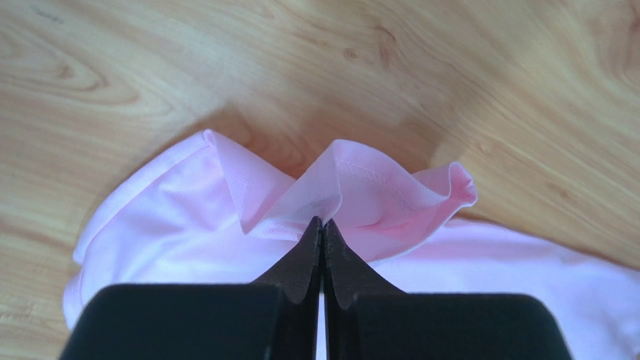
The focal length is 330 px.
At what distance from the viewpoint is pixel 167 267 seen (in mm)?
235

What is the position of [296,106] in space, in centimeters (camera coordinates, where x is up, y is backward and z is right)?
(4.6, -19.7, -1.7)

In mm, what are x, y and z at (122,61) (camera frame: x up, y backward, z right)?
(66, -174, -109)

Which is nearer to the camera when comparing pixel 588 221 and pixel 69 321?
pixel 69 321

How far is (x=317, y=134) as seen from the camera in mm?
206

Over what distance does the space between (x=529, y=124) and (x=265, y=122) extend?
17.8 cm

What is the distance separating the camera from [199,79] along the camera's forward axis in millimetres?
183

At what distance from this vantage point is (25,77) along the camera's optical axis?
172 mm

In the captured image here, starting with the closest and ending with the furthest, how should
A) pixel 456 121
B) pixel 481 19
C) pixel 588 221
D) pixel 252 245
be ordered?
1. pixel 481 19
2. pixel 456 121
3. pixel 252 245
4. pixel 588 221

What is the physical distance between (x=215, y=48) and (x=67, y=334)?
26.2cm

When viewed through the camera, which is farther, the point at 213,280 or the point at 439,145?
the point at 213,280

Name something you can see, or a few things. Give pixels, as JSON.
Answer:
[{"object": "raised ruffle", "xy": [353, 188]}]

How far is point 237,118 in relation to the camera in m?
0.20

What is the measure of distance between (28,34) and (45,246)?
0.14 metres

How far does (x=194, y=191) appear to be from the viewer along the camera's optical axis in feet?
0.69

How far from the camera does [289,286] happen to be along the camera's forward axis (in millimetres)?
73

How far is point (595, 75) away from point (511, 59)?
6.3cm

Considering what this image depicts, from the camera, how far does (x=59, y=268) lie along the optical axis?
0.23m
